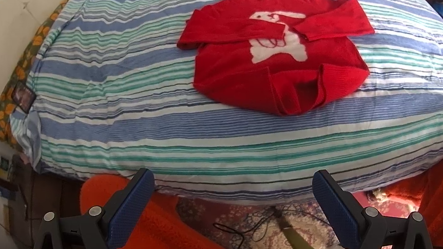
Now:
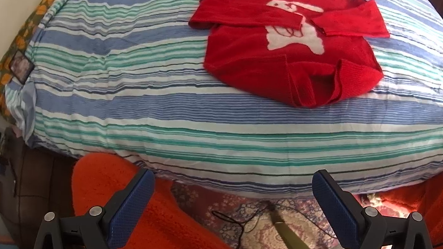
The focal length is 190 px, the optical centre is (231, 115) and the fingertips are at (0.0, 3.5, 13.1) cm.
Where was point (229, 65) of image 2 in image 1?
[216, 82]
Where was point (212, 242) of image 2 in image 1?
out of view
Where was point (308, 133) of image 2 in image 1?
[296, 139]
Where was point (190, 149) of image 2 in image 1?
[186, 165]
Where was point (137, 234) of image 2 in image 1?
[141, 245]
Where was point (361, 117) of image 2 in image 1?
[348, 118]
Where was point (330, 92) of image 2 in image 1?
[314, 97]
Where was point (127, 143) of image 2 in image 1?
[129, 164]
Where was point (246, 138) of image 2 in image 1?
[237, 150]
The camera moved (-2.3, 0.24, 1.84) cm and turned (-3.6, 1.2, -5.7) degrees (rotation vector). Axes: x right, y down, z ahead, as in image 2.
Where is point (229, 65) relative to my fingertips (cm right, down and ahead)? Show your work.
Same point in image 1: (216, 82)
Lens distortion: small
With the camera's turn undone = (216, 82) rotated by (3.6, -1.2, 5.7) degrees = (216, 68)
Disparity in x = 216 − 229 = -13 px
Pixels from centre = 216 − 231 = -15 px
Depth = (focal length × move right − pixels from centre × move ahead) ÷ disparity = (190 × (-2.3) − (-15) × 1.84) ÷ (-13) = (-437 − (-27.6)) ÷ (-13) = -409.4 ÷ (-13) = 31.5 cm
Right of the camera ≈ -0.4 cm
Down from the camera ≈ -8.6 cm
Offset = (right, down, depth) − fingertips = (-0.4, -8.6, 31.5) − (0.0, 3.5, 13.1) = (-0.4, -12.1, 18.4) cm
Between the fingers? no
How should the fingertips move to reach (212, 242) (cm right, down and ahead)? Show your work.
Same point in image 1: out of view, so can't triangulate
Depth ≈ 19.8 cm
Right of the camera ≈ -2.4 cm
Down from the camera ≈ 15.9 cm
Offset = (right, down, depth) − fingertips = (-2.4, 15.9, 19.8) − (0.0, 3.5, 13.1) = (-2.4, 12.4, 6.7) cm
Between the fingers? no
